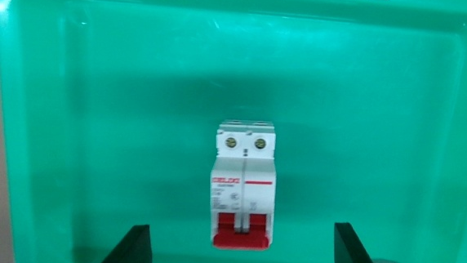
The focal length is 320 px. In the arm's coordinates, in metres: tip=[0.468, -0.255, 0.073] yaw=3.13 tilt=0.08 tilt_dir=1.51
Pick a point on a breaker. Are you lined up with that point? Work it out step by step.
Breaker: at (243, 183)
Going straight down, the gripper lands at: (243, 215)
Gap right in the image: about 0.001 m
Gap up in the image: about 0.018 m
Image right, in the arm's axes = (cos(yaw), sin(yaw)) = (cos(3.13), sin(3.13)) = (-1.000, 0.012)
Image up, in the arm's axes = (-sin(yaw), cos(yaw)) = (-0.012, -1.000)
Move = gap right * image right + gap up * image up = 0.001 * (-1.000, 0.012) + 0.018 * (-0.012, -1.000) = (-0.001, -0.018) m
Target = tip + move = (0.468, -0.255) + (-0.001, -0.018) = (0.467, -0.273) m
Distance to move = sqrt((-0.001)^2 + (-0.018)^2) = 0.018 m
Lined up (within 0.02 m)? 0.018 < 0.02, so yes
